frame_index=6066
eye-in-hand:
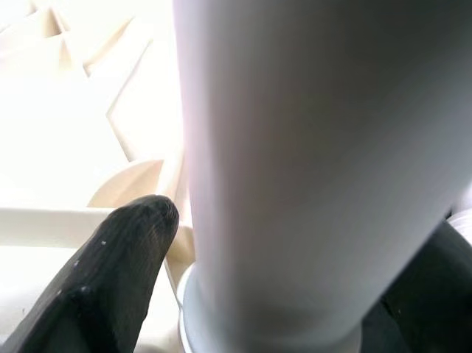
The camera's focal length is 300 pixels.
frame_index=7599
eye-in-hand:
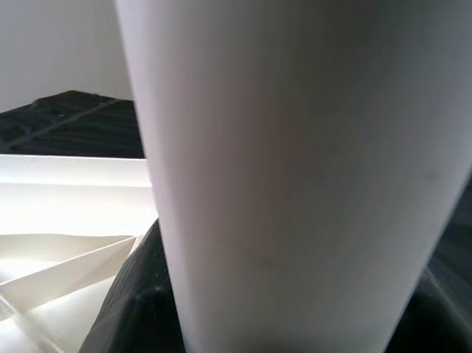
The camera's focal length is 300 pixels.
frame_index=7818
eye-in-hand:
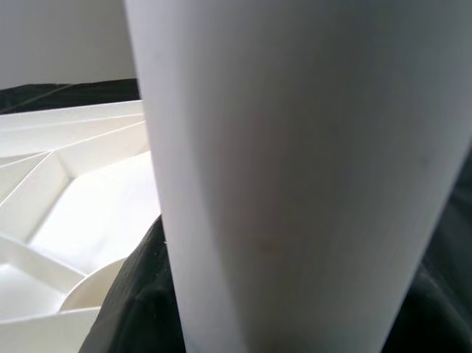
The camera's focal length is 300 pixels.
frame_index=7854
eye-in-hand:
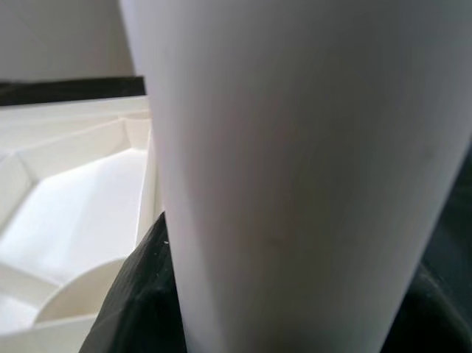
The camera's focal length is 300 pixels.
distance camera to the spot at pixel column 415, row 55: 40mm
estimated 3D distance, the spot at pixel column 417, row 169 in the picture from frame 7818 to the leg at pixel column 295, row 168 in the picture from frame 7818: 21mm
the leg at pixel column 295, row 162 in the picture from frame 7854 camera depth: 45mm
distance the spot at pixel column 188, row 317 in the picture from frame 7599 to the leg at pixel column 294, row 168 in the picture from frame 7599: 39mm
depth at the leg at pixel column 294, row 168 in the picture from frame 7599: 45mm
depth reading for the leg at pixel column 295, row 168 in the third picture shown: 47mm
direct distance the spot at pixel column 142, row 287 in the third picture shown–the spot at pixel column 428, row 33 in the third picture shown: 65mm
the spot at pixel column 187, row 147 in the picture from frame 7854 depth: 50mm
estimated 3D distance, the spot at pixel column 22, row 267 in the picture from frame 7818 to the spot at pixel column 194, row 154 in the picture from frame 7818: 339mm
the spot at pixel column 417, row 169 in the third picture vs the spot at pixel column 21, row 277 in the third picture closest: the spot at pixel column 417, row 169 in the third picture
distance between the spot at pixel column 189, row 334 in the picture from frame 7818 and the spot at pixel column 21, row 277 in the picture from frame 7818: 322mm
